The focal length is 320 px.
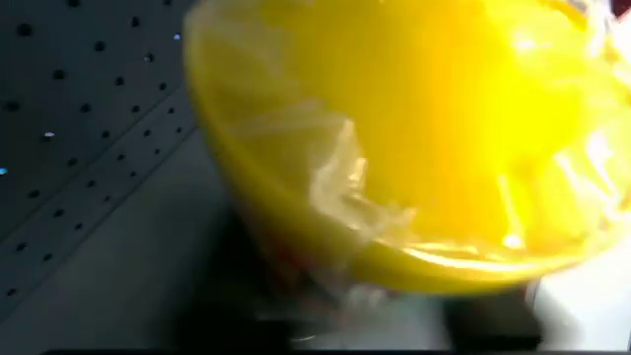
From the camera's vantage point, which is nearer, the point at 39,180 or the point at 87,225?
the point at 39,180

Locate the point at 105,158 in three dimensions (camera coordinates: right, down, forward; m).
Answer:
(-0.140, -0.017, 0.215)

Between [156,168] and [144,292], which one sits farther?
[156,168]

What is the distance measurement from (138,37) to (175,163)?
10.4 centimetres

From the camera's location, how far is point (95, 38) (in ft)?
0.56

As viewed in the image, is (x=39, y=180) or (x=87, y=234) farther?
(x=87, y=234)

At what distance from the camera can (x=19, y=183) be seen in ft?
0.57

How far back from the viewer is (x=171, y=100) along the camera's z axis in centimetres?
24.5

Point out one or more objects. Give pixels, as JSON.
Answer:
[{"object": "yellow lid", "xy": [414, 128]}]

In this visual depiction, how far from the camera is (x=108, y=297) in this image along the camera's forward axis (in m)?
0.22

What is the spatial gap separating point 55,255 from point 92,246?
2.1cm

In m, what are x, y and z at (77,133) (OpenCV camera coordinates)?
(-0.140, -0.029, 0.189)

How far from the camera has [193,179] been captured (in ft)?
0.86

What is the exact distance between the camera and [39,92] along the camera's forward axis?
6.31 inches

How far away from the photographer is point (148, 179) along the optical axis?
0.853ft

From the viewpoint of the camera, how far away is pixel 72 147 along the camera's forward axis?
0.624 ft

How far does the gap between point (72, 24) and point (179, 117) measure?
108 mm

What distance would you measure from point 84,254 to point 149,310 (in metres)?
0.06
